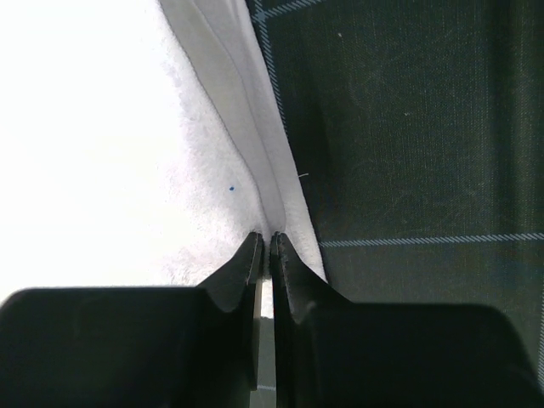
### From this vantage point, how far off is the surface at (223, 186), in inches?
Approximately 6.0 inches.

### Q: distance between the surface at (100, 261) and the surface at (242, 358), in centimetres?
Approximately 14.6 centimetres.

